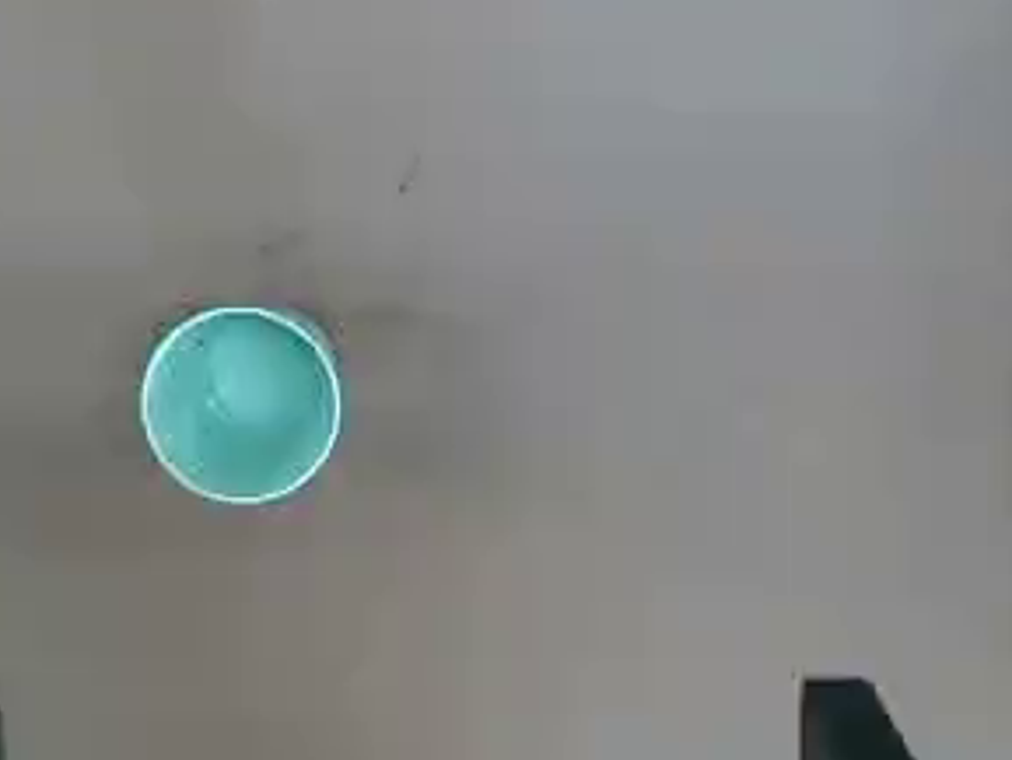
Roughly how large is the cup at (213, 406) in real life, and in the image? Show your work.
True span ≈ 8.1 cm
Endpoints: (141, 406), (341, 406)
Span in the image = 341 - 141 = 200 px
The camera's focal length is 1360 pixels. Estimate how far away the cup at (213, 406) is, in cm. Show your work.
Distance from the camera = focal length * true span / span in the image = 1360 * 8.1 / 200 = 55.1 cm
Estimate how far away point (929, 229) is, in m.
0.593
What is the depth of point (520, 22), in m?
0.593
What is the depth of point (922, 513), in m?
0.601
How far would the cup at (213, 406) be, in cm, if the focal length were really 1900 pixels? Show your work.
Distance from the camera = focal length * true span / span in the image = 1900 * 8.1 / 200 = 77.0 cm
